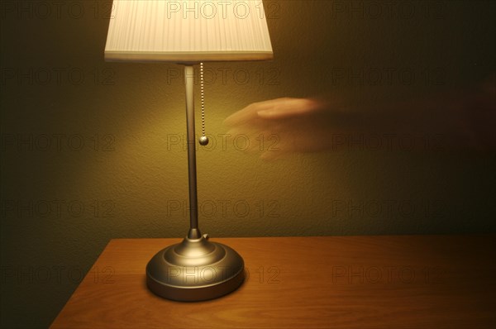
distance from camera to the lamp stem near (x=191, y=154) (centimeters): 98.6
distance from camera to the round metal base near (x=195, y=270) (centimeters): 96.1
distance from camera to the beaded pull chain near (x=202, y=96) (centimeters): 103.8
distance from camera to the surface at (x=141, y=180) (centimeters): 116.8
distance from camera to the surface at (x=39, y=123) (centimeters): 114.7
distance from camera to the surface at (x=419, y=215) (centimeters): 119.0
